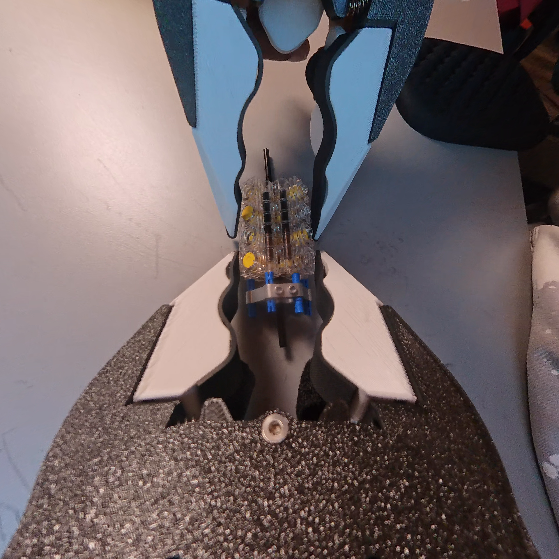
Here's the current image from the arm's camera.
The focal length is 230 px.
Question: What's the depth of the spot at pixel (454,134) in this frame? Give it in meters. Reply in plain English.
Answer: The distance between the camera and the spot at pixel (454,134) comes out to 0.232 m.

Question: Looking at this photo, what's the depth of the spot at pixel (228,313)? Give it in meters. Reply in plain English.
Answer: The camera sees the spot at pixel (228,313) at a depth of 0.104 m.

Question: Checking: how far is the spot at pixel (263,482) from my camera right now? Give it in meters. Reply in plain English.
Answer: Seen from the camera, the spot at pixel (263,482) lies at a depth of 0.044 m.

Question: Compute the depth of the spot at pixel (462,94) in camera coordinates. Give it in meters. Reply in plain English.
Answer: Looking through the camera, the spot at pixel (462,94) is about 0.234 m away.

Question: Order the spot at pixel (548,447) and the spot at pixel (345,4) by distance to the camera: which is closest? Reply in plain English.
Answer: In this photo, of the spot at pixel (548,447) and the spot at pixel (345,4), the one closer to the camera is the spot at pixel (345,4).

Question: How much distance separates the camera from the spot at pixel (219,115)? Give it in meters. Reply in plain English.
Answer: The estimated depth of the spot at pixel (219,115) from the camera is 0.104 m.

